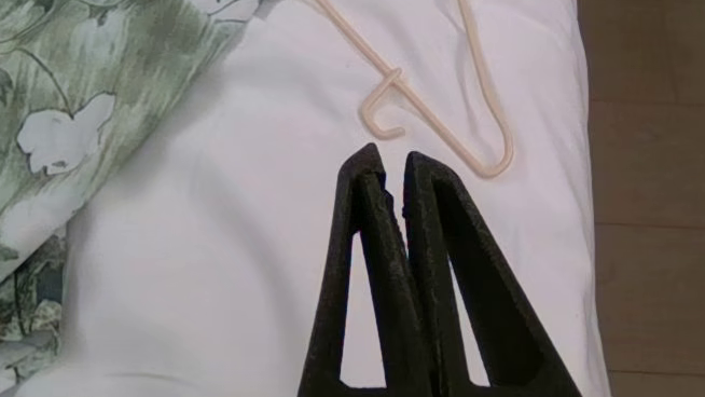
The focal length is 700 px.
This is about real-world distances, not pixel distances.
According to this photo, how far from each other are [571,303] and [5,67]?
264 mm

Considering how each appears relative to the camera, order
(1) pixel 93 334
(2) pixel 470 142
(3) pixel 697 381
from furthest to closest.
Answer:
1. (3) pixel 697 381
2. (2) pixel 470 142
3. (1) pixel 93 334

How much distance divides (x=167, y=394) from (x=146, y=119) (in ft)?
0.38

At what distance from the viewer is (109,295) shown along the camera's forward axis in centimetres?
27.6

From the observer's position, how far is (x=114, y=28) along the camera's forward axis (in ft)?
1.00

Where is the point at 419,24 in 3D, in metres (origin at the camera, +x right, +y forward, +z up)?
(0.033, 0.344, 0.086)

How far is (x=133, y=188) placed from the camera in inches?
11.70

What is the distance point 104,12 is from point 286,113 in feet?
0.31

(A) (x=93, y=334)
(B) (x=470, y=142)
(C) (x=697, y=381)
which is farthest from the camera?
(C) (x=697, y=381)

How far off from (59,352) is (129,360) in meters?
0.03

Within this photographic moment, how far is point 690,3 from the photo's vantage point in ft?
3.76

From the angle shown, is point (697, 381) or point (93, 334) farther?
point (697, 381)

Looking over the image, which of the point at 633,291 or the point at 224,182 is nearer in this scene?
the point at 224,182

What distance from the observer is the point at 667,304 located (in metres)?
0.94

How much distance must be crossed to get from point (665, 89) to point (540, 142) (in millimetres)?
859

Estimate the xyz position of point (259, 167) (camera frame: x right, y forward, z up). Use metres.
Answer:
(-0.042, 0.305, 0.013)

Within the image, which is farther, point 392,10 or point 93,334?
point 392,10

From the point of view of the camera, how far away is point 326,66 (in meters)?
0.33

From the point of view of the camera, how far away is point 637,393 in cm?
89.2

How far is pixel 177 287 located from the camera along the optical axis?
0.28 m

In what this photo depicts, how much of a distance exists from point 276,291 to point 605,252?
31.05 inches

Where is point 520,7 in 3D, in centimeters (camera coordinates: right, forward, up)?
(8.6, 35.7, 9.9)

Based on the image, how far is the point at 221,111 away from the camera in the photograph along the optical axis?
0.32m
